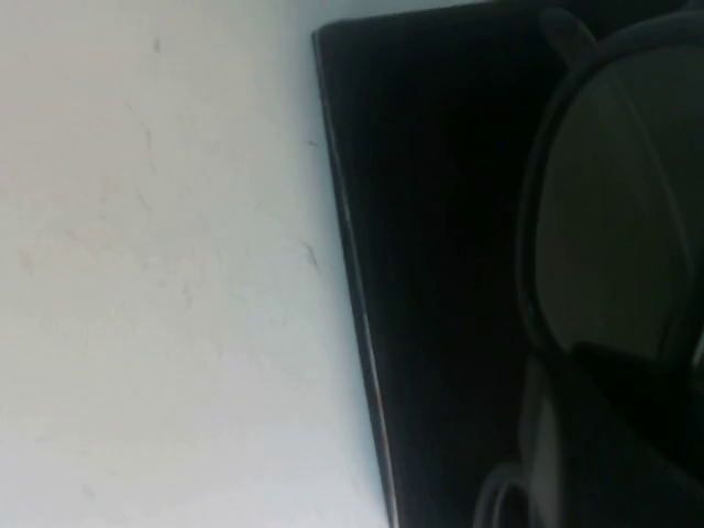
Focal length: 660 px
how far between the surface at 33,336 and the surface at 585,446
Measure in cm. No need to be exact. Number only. 18
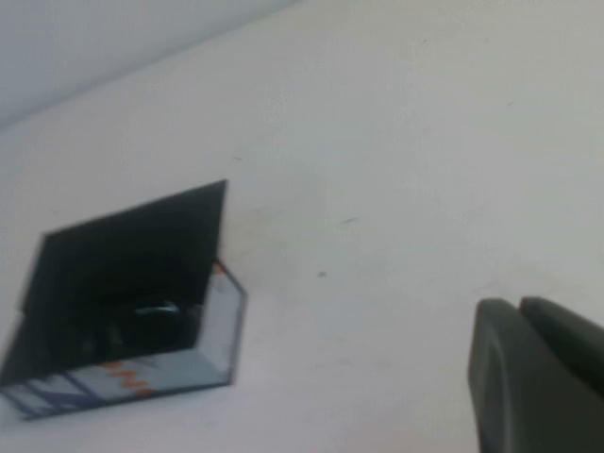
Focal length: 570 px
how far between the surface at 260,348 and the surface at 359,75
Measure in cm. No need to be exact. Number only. 28
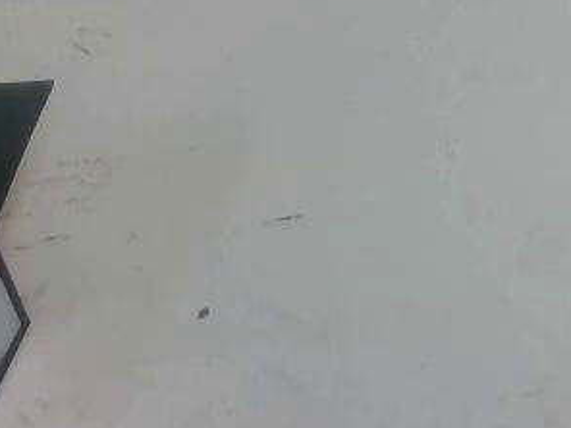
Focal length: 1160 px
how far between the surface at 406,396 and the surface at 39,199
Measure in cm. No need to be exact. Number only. 16
